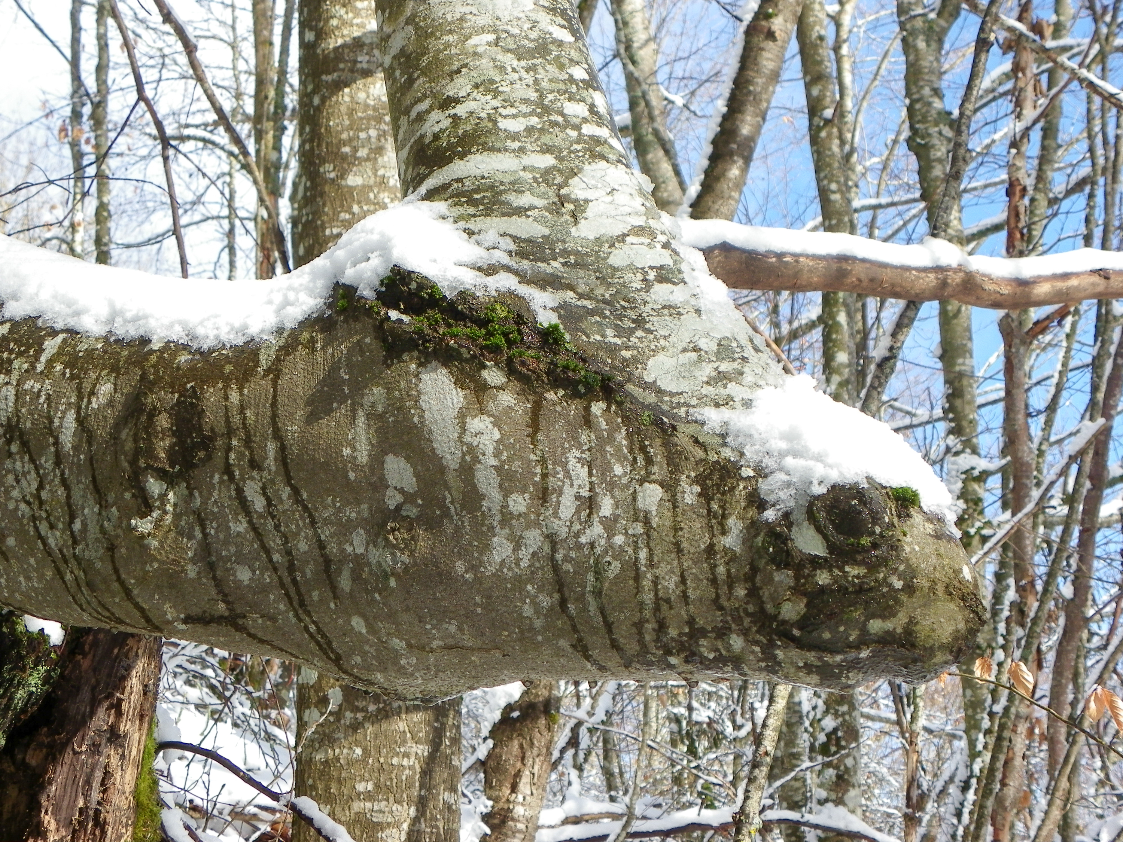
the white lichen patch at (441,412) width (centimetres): 4
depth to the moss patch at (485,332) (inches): 47
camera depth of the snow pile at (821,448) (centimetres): 113
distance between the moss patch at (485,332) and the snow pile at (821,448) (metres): 0.39
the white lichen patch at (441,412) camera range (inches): 46
